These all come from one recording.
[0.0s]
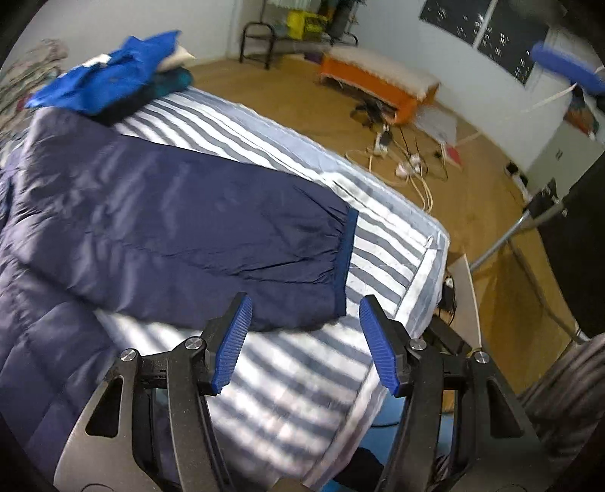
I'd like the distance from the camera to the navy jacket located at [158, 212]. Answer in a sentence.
The navy jacket located at [158, 212] sits about 18.0 centimetres away.
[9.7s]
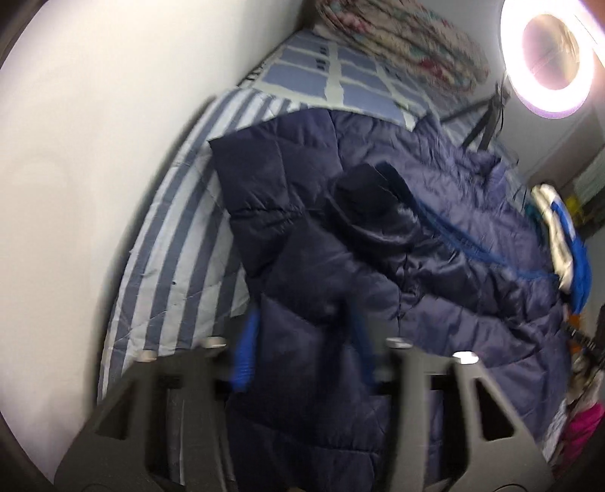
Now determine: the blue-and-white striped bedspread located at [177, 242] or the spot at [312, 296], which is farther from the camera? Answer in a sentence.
The blue-and-white striped bedspread located at [177, 242], it's more distant.
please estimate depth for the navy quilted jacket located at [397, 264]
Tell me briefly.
Estimated at 14.8 centimetres.
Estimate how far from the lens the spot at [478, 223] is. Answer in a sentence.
I'd estimate 22.5 centimetres.
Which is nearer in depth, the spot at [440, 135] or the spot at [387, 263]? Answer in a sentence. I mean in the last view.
That's the spot at [387, 263].
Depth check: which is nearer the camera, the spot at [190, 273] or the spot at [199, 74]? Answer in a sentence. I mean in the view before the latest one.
The spot at [190, 273] sits closer.
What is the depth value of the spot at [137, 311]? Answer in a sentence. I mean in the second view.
That's 11.4 centimetres.
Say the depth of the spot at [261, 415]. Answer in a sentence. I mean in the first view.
The depth is 11.1 centimetres.
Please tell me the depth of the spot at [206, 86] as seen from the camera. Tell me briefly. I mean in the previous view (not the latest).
Roughly 119.4 centimetres from the viewpoint.
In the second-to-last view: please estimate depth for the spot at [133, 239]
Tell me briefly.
15.9 centimetres.
